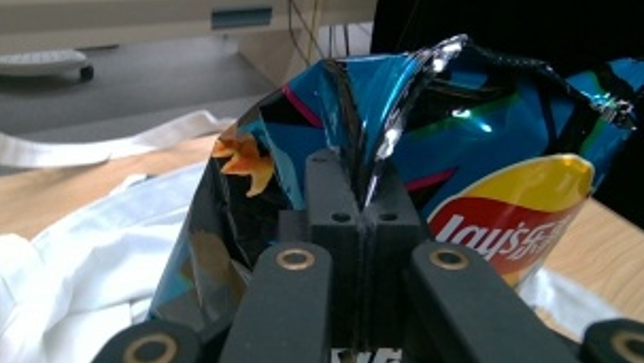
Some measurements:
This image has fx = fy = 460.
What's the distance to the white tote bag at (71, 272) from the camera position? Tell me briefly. About 27.2 cm from the camera.
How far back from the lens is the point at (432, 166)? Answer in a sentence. That's 11.8 cm.
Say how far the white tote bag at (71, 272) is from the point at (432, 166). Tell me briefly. Straight line: 24.3 cm.
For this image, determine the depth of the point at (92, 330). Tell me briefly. Somewhere near 28.1 cm.
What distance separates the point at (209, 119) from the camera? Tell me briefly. Approximately 41.1 cm.
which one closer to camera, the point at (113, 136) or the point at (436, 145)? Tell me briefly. Looks like the point at (436, 145).
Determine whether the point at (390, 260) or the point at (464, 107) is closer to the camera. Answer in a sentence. The point at (390, 260) is closest.
